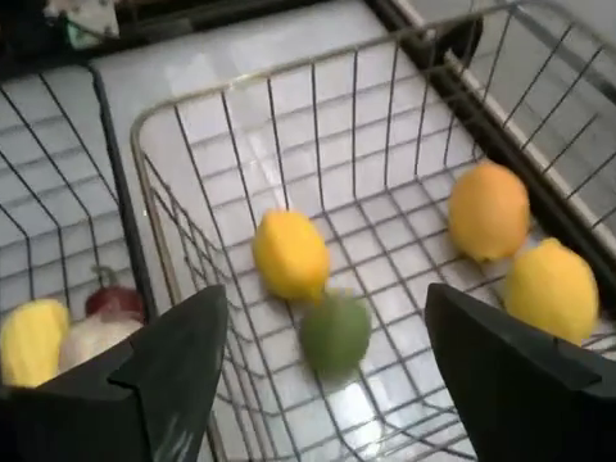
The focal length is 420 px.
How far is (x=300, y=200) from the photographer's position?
0.357 metres

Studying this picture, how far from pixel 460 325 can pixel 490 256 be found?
0.761 ft

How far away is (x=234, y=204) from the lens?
0.355 metres

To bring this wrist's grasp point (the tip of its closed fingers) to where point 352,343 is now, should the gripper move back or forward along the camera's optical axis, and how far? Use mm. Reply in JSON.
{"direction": "forward", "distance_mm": 143}

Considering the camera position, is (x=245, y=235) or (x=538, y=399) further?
(x=245, y=235)

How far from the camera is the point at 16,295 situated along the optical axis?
1.008ft

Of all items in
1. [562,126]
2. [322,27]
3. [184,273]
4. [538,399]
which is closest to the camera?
[538,399]

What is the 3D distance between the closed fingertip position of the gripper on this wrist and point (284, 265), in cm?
16.4

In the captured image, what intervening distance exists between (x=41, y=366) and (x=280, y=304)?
15.4 cm

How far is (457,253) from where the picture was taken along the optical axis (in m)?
0.329

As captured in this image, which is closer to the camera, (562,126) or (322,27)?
(562,126)

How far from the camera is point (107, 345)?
8.25 inches

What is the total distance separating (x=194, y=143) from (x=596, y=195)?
0.354m

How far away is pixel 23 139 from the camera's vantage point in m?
0.397

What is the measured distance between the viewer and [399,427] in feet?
0.861

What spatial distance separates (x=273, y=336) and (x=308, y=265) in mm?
61

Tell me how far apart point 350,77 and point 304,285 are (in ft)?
0.874

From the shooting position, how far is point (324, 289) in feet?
0.943

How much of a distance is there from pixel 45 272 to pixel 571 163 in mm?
457

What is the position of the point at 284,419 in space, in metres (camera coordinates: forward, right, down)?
(0.264, -0.016, 0.120)

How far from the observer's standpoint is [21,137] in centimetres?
39.8

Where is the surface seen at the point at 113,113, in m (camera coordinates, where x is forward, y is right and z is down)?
(0.415, -0.199, -0.120)

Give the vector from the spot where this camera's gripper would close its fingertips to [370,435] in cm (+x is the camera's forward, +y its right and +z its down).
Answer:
(15.0, 3.4, 10.8)

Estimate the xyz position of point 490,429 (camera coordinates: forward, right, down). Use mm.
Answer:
(80, 35, 38)

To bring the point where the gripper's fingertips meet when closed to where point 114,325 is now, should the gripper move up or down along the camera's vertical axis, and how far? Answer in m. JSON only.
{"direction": "down", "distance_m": 0.033}

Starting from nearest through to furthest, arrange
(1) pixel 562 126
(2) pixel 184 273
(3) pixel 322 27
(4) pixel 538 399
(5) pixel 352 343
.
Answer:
(4) pixel 538 399 → (5) pixel 352 343 → (2) pixel 184 273 → (1) pixel 562 126 → (3) pixel 322 27

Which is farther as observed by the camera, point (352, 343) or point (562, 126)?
point (562, 126)
